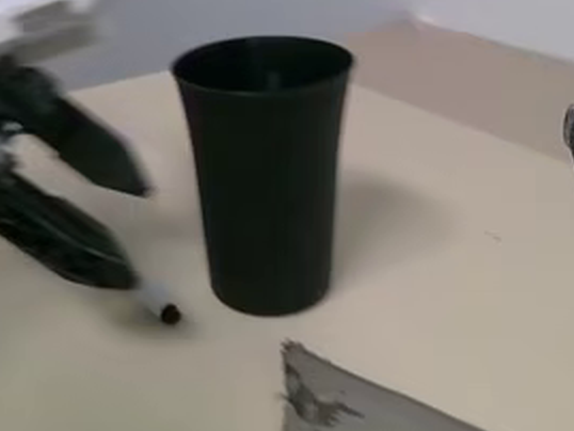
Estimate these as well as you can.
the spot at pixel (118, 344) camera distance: 38.0 centimetres
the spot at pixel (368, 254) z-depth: 45.4 centimetres
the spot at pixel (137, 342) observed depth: 38.2 centimetres
